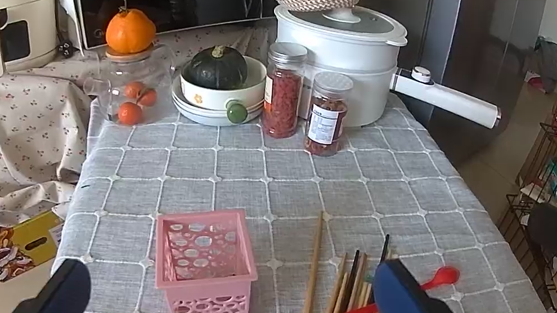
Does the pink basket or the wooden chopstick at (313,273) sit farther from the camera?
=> The wooden chopstick
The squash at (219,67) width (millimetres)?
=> ~101 mm
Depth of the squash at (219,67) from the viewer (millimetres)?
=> ~546 mm
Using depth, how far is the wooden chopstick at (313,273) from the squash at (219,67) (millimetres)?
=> ~352 mm
